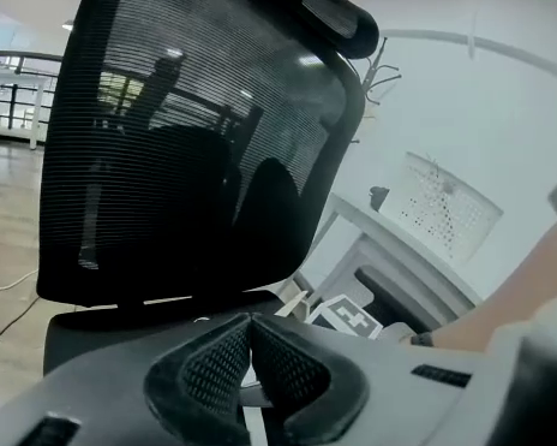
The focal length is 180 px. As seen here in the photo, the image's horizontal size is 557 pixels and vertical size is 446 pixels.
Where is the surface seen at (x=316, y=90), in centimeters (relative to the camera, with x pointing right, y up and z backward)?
(7.2, 22.8, -27.8)

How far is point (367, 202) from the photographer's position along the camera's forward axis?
3.622 ft

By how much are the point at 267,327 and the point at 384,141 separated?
1.308m

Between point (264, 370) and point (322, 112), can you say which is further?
point (322, 112)

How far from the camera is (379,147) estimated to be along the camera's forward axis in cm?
106.9

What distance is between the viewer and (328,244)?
4.208ft

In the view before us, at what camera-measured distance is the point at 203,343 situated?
0.069 m

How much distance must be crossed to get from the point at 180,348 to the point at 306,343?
0.185 feet

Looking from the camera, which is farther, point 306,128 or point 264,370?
point 306,128

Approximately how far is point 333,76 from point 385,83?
1226 mm

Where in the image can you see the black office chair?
(198,119)

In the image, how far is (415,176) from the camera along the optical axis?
484 millimetres

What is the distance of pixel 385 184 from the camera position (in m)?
1.031

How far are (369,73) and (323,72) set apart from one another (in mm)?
1026

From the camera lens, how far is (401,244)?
451mm

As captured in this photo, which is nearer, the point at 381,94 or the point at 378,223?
the point at 378,223

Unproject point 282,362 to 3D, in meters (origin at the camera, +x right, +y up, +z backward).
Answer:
(0.004, -0.067, -0.076)

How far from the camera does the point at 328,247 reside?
1.281 meters
